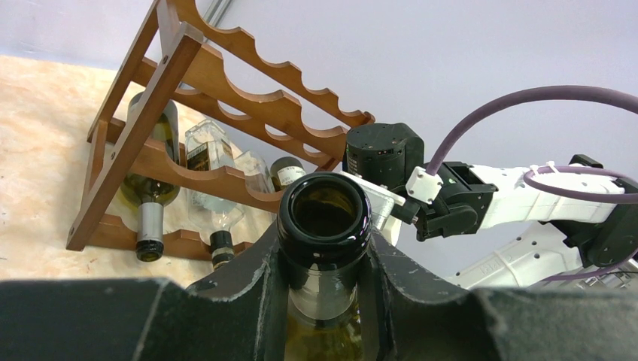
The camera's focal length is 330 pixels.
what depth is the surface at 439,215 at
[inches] About 12.5 inches.
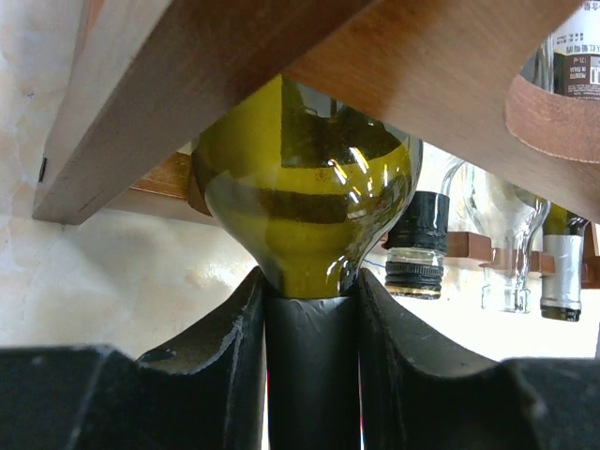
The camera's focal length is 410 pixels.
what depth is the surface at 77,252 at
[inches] About 5.7 inches.
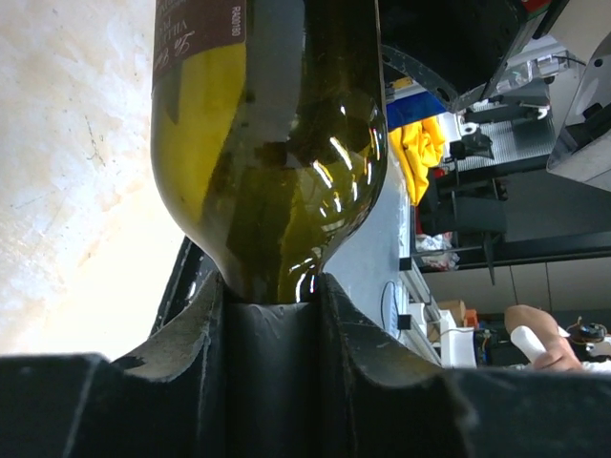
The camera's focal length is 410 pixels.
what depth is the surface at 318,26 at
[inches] About 4.2 inches.
